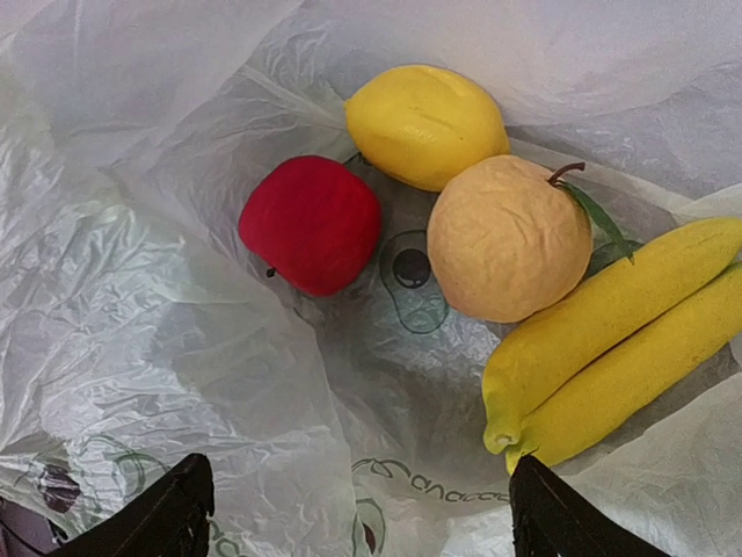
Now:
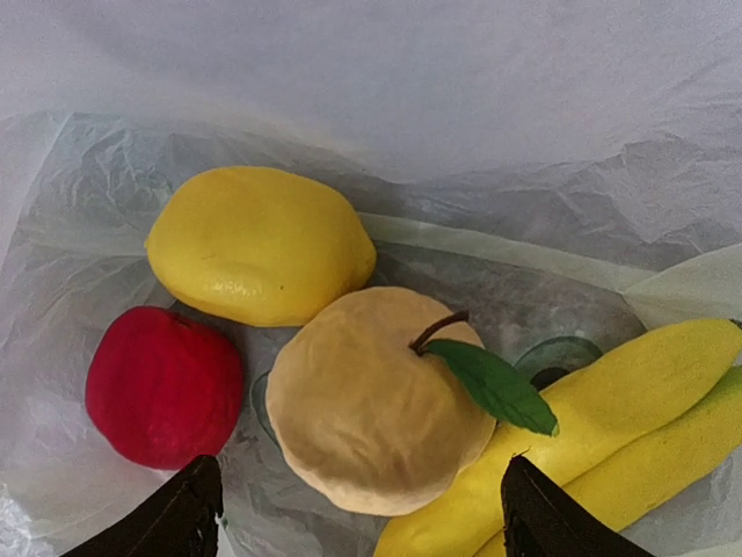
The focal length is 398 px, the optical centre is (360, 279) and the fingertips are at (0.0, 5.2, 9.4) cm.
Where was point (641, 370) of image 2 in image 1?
[684, 239]
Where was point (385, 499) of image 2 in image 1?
[524, 276]
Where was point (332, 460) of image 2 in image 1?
[497, 228]
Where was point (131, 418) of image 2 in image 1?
[296, 218]
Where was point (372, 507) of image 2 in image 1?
[507, 292]
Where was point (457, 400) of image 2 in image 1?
[576, 214]
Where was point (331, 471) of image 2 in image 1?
[493, 241]
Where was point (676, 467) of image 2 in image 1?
[710, 320]
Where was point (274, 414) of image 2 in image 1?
[439, 219]
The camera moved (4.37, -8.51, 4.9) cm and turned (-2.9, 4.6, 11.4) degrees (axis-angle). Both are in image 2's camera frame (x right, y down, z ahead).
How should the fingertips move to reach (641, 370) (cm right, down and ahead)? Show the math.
Same point in image 1: (684, 239)
Lens distortion: too large to triangulate
Depth by eye ≈ 10.5 cm
Right of the camera ≈ 9.2 cm
Down from the camera ≈ 3.0 cm
Offset = (right, down, depth) - fingertips = (9.2, 3.0, 10.5) - (0.0, 5.2, 9.4) = (9.2, -2.2, 1.1) cm
Between the fingers? no
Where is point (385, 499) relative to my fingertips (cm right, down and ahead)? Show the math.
Same point in image 1: (524, 276)
Lens distortion: too large to triangulate
Depth by eye ≈ 9.7 cm
Right of the camera ≈ 0.7 cm
Down from the camera ≈ 6.0 cm
Offset = (right, down, depth) - fingertips = (0.7, 6.0, 9.7) - (0.0, 5.2, 9.4) = (0.7, 0.8, 0.3) cm
Between the fingers? yes
